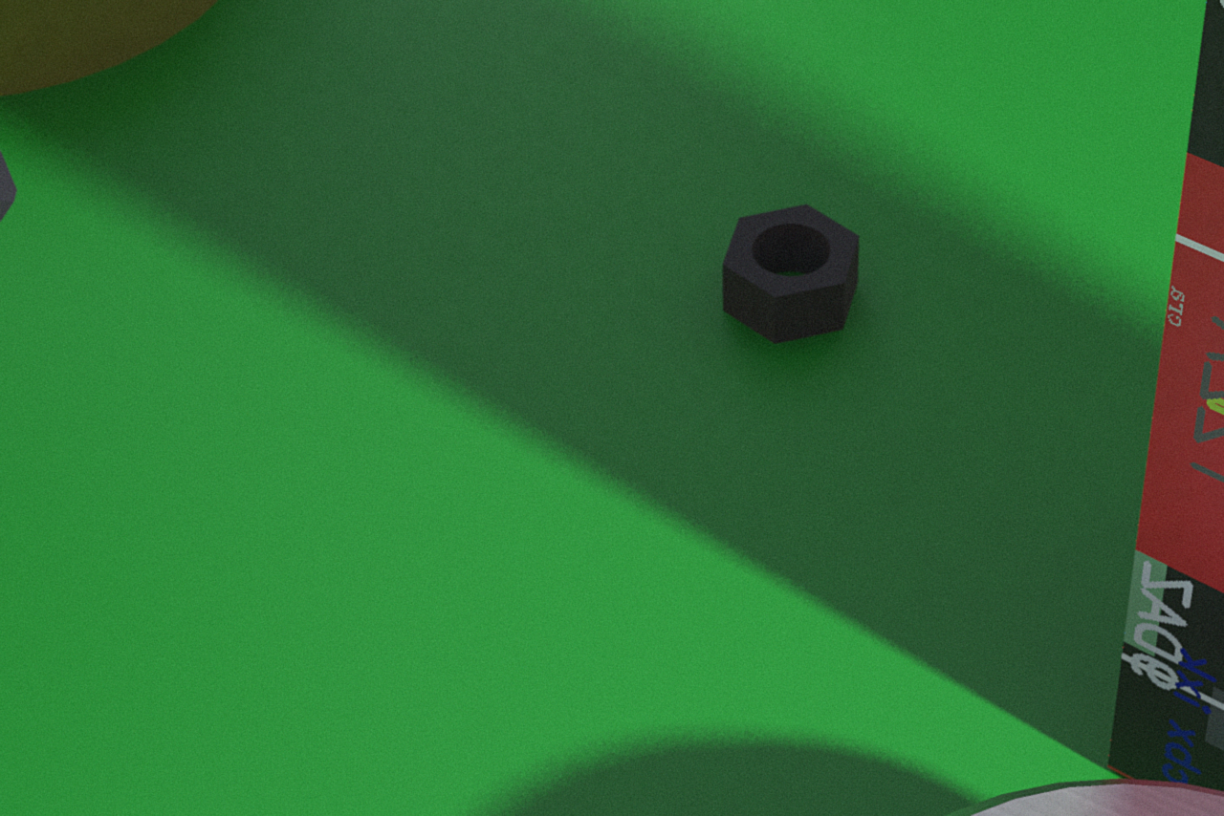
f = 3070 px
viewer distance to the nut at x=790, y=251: 48.3cm.
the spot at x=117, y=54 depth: 52.8cm.
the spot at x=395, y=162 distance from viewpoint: 50.9cm.
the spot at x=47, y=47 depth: 52.1cm.
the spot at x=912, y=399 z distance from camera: 46.5cm.
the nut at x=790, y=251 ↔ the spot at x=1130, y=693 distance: 11.1cm.
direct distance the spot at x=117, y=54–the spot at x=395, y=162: 5.7cm.
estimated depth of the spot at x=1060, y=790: 36.8cm.
